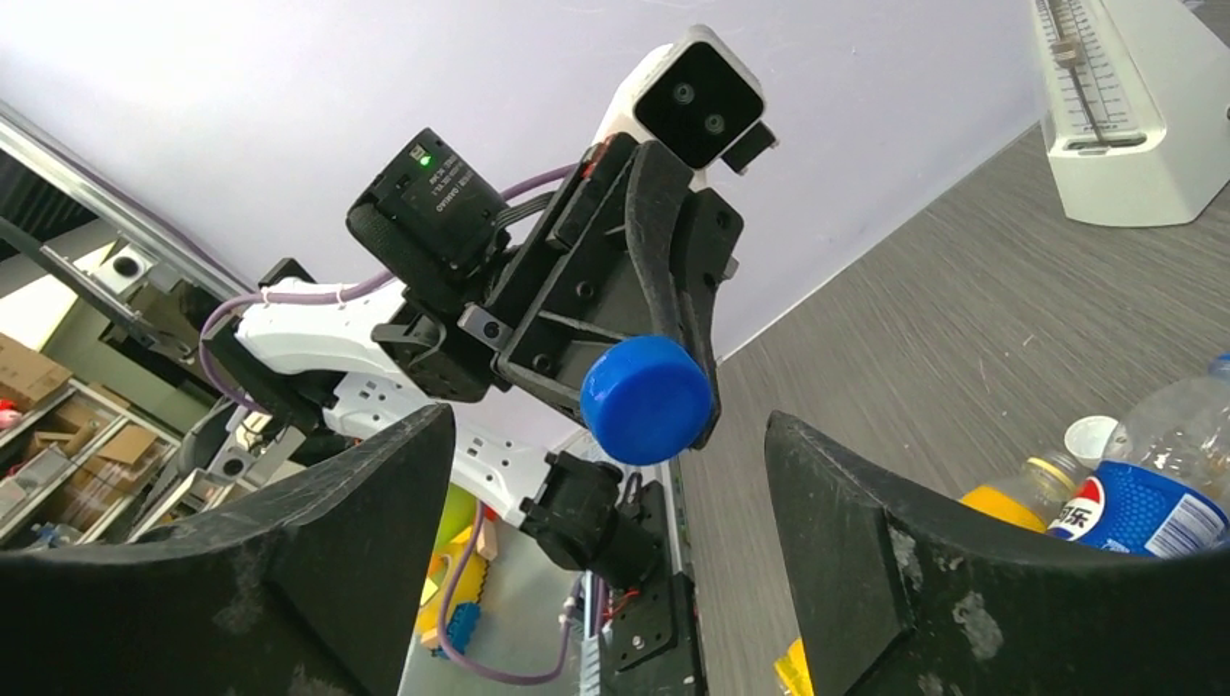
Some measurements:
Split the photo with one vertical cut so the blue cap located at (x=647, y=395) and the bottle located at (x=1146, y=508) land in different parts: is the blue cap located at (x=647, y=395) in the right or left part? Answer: left
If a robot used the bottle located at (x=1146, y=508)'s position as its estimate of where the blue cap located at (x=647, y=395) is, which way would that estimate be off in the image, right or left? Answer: right
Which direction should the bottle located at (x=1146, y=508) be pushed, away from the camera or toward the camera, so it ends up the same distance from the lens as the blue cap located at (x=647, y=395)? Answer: toward the camera
